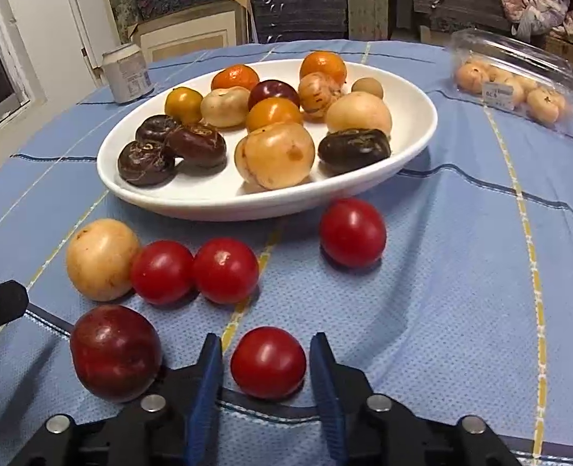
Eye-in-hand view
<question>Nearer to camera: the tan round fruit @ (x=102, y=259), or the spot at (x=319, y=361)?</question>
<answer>the spot at (x=319, y=361)</answer>
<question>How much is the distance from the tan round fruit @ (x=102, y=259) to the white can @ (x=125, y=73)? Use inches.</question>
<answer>about 14.9in</answer>
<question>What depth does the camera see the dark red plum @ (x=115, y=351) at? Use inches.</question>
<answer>about 3.9in</answer>
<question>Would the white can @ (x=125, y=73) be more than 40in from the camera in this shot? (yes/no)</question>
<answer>no</answer>
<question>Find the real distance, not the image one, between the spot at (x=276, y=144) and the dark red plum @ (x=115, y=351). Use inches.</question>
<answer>about 4.8in</answer>
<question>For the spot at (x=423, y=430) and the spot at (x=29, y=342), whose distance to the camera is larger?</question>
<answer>the spot at (x=29, y=342)</answer>
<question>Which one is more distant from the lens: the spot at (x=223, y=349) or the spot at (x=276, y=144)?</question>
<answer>the spot at (x=276, y=144)</answer>
